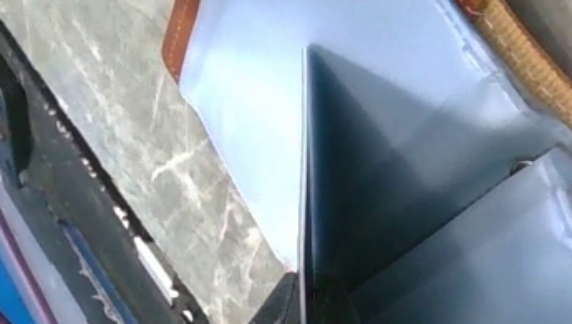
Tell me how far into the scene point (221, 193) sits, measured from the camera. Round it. 8 inches or so.
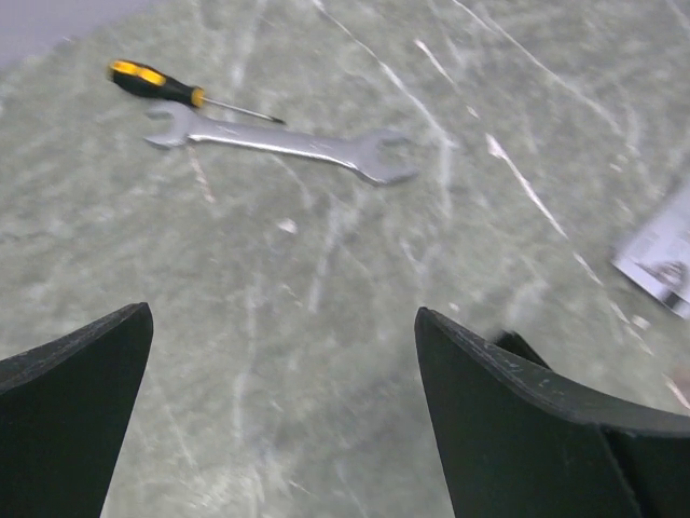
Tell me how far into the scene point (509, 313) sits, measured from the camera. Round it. 13 inches or so.
